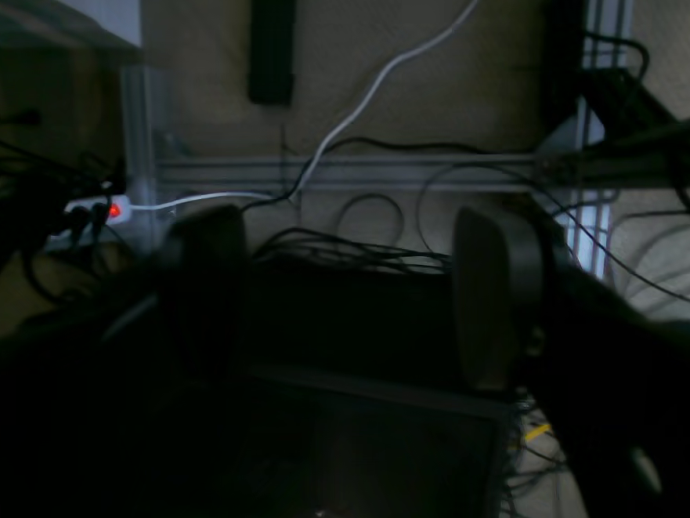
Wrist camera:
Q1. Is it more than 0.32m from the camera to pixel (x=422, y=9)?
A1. Yes.

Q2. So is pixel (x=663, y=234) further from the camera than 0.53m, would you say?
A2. Yes.

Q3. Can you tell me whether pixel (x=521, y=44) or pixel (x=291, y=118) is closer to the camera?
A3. Pixel (x=521, y=44).

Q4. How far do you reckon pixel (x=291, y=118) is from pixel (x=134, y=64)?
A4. 0.319m.

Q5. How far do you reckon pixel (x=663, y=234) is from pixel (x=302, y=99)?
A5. 0.693m.

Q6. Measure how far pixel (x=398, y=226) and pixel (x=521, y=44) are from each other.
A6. 0.376m.

